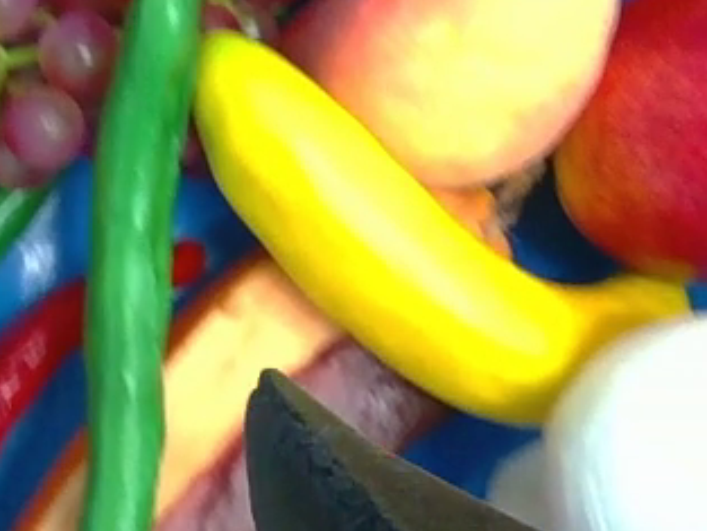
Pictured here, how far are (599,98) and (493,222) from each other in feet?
0.12

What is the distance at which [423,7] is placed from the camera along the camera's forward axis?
0.21 metres

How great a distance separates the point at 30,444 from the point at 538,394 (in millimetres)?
123

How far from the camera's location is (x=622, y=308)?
254mm

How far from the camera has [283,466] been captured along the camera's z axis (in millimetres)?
126

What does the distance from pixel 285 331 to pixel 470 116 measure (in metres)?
0.07

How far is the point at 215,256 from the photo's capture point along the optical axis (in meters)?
0.26

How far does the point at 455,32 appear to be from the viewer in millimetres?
214

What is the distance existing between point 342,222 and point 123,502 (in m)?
0.08

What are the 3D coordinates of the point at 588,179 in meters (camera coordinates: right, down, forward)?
(0.054, -0.021, 0.255)

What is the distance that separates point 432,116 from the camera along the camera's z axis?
220 millimetres

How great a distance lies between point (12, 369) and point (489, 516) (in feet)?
0.52

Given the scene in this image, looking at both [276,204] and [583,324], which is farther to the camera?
[583,324]

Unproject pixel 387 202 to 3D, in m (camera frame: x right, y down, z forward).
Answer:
(0.006, -0.013, 0.217)

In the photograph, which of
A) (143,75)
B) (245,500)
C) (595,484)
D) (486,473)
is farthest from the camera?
(486,473)

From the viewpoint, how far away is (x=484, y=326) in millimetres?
229

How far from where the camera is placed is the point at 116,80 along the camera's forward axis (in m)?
0.20

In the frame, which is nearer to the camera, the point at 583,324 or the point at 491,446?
the point at 583,324

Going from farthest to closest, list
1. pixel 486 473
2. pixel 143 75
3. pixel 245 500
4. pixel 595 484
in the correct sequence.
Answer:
pixel 486 473 > pixel 245 500 > pixel 595 484 > pixel 143 75

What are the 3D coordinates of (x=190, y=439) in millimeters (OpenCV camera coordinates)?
(-39, 42, 237)

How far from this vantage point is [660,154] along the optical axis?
0.24 meters

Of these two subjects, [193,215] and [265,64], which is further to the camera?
[193,215]

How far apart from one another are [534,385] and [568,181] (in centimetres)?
5.5
